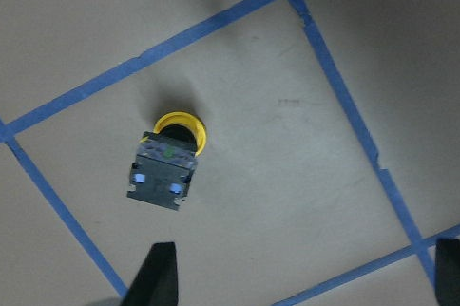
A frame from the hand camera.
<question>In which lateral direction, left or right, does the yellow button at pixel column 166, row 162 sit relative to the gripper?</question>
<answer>left</answer>
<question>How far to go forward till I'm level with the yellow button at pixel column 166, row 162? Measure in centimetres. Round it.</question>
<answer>~10 centimetres</answer>
